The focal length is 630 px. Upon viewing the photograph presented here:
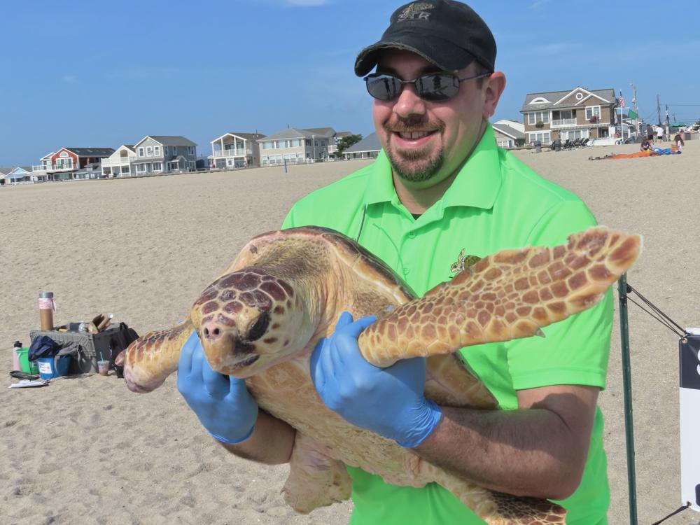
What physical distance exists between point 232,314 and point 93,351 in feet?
18.2

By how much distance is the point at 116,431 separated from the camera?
4.96 m

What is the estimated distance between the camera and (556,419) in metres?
1.39

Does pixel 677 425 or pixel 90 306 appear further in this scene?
pixel 90 306

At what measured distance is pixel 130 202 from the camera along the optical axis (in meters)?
20.0

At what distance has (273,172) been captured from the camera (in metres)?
39.2

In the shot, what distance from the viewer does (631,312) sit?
6902 millimetres

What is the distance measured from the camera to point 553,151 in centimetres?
4375

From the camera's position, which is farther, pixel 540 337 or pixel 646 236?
pixel 646 236

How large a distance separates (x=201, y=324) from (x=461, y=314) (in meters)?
0.57

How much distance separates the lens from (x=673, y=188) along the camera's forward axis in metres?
15.0

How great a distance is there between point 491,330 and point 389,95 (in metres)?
0.83

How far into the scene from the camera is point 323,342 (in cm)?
159

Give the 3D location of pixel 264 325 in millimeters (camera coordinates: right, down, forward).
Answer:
(-194, 143, 1428)

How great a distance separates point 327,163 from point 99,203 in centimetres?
3616

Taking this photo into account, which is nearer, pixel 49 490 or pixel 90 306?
pixel 49 490

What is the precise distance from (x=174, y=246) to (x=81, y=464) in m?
7.86

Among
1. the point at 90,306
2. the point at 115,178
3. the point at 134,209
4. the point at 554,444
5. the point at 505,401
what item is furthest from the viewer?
the point at 115,178

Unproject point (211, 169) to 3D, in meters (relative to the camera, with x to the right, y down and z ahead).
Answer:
(-14.28, -9.58, 65.12)

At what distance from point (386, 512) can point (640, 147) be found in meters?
46.4

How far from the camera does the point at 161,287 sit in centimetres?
927

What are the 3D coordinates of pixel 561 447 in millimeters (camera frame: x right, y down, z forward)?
(460, 404, 1375)

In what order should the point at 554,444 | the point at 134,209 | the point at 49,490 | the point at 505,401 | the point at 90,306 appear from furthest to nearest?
1. the point at 134,209
2. the point at 90,306
3. the point at 49,490
4. the point at 505,401
5. the point at 554,444
